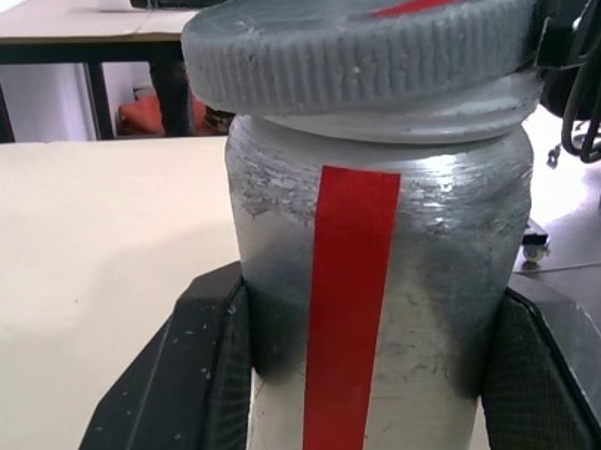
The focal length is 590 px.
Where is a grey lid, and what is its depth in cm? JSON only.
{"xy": [372, 40], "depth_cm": 6.0}
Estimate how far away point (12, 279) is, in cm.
40.9
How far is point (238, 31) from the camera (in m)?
0.067
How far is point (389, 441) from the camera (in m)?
0.087
